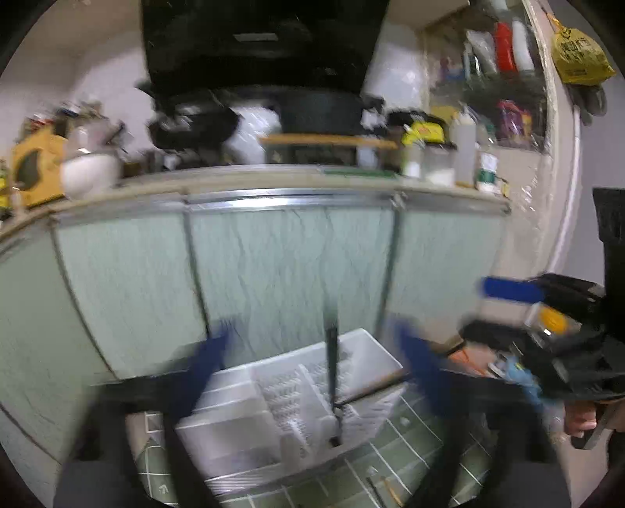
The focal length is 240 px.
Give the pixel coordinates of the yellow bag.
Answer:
[581, 57]

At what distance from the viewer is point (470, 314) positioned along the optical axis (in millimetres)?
705

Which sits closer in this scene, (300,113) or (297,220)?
(297,220)

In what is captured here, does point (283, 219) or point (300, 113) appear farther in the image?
point (300, 113)

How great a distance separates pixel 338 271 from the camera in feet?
1.78

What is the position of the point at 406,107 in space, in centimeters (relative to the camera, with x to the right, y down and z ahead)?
(44.6, -71.9, 91.4)

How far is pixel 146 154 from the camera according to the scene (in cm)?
69.0

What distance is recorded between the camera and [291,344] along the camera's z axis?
60.8 centimetres

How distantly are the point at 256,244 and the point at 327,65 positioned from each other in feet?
2.48

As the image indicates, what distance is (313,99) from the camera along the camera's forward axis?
0.57 metres

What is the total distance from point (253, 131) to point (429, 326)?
0.99 m

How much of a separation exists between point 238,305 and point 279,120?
56.8 centimetres

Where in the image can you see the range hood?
[258,43]

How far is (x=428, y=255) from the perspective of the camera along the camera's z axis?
1.819 ft

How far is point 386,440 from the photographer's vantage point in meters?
0.28

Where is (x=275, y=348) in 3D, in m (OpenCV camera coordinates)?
(-0.097, 0.239, 0.606)

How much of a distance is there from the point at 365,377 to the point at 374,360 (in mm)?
33

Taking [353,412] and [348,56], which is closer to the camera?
[353,412]

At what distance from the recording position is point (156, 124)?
487mm
